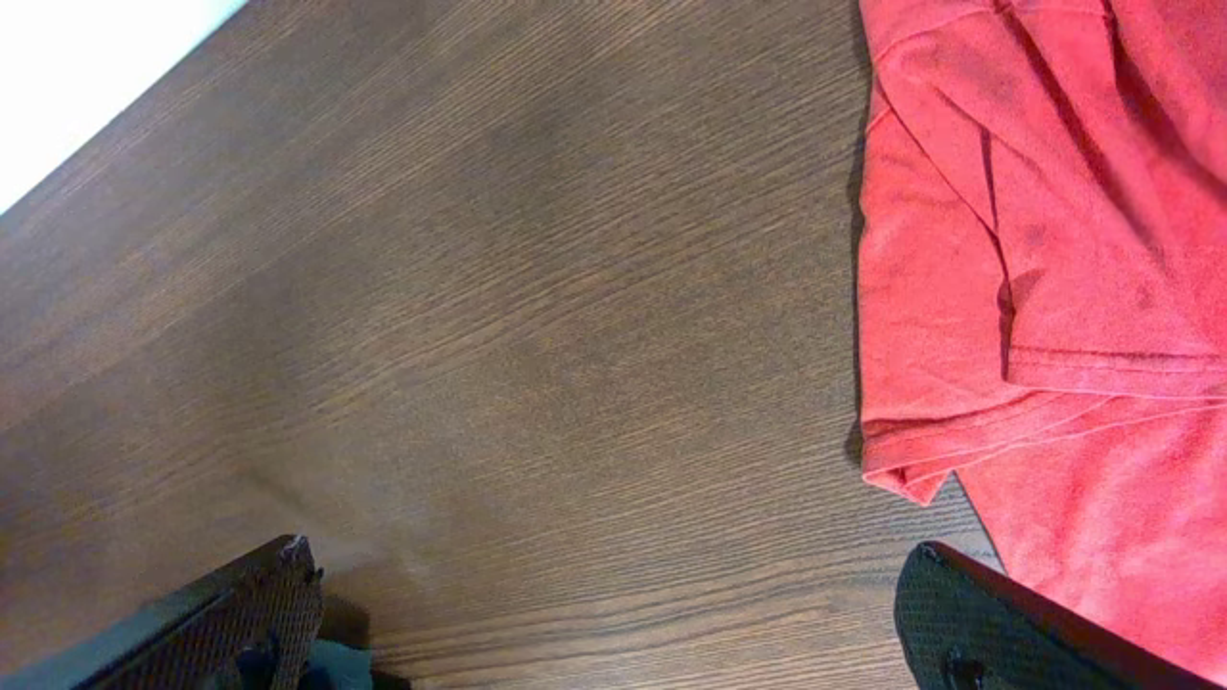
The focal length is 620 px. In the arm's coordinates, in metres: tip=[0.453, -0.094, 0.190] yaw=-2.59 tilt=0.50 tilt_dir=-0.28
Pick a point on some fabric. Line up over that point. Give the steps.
Fabric: pixel (1041, 294)
Where the gripper would land: (763, 396)
Error right in the image ~ 0.102 m
Error up in the image ~ 0.045 m
Image right, in the arm's axes = (cos(yaw), sin(yaw)) = (cos(-2.59), sin(-2.59)) = (-0.852, -0.524)
Image up, in the arm's axes = (-sin(yaw), cos(yaw)) = (0.524, -0.852)
Move = error right * image right + error up * image up = 0.102 * (-0.852, -0.524) + 0.045 * (0.524, -0.852) = (-0.063, -0.092) m
Target = tip + move = (0.453, -0.094) + (-0.063, -0.092) = (0.390, -0.186) m
Length of the move = sqrt((-0.063)**2 + (-0.092)**2) = 0.112 m
Lined up to begin with (within 0.02 m)? 0.112 >= 0.02, so no
